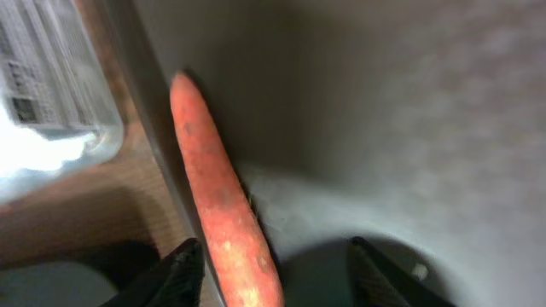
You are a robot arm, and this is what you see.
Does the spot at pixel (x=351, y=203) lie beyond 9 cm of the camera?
Yes.
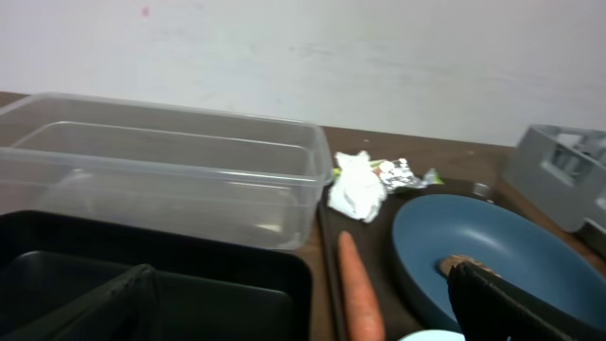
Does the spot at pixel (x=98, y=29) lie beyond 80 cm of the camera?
No.
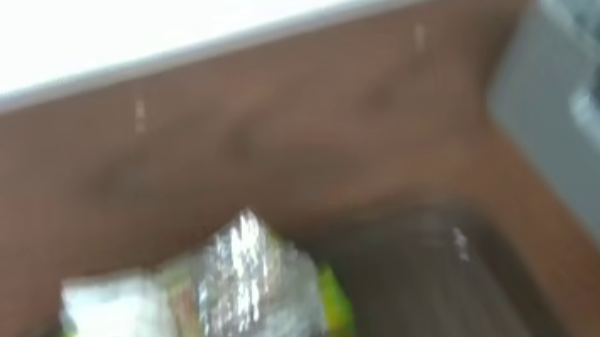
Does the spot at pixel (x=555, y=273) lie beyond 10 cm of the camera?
Yes.
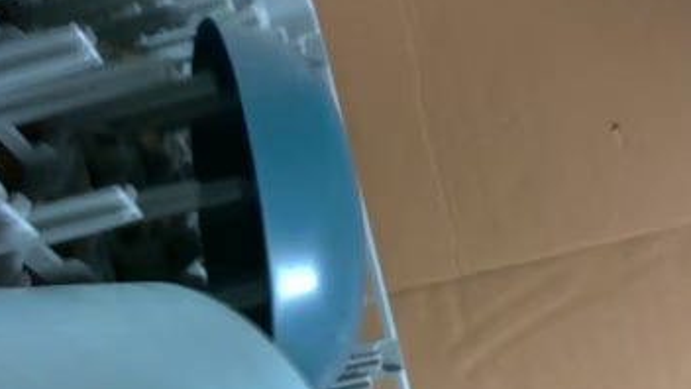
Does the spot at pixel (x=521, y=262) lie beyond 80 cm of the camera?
No.
